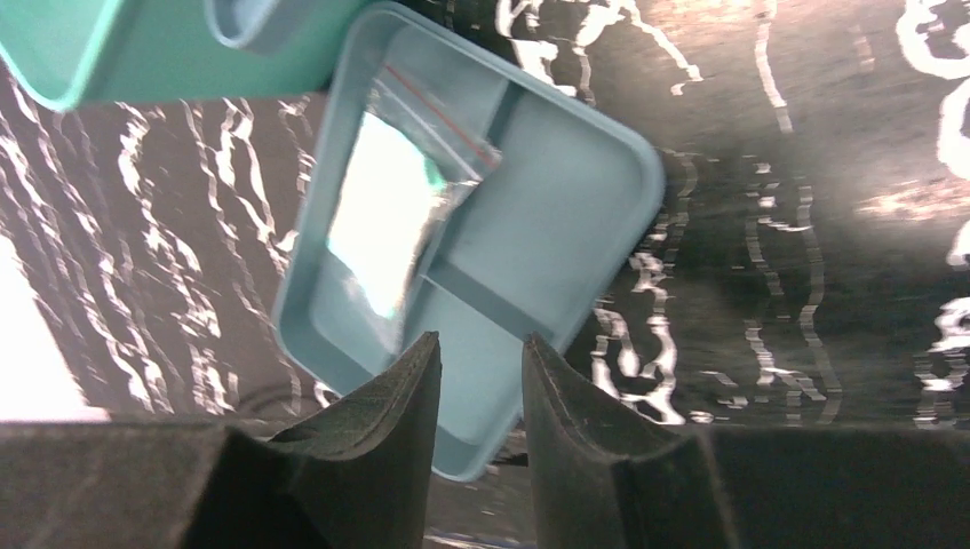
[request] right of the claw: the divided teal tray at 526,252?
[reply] yep
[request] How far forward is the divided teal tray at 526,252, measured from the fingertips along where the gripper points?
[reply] 0.089m
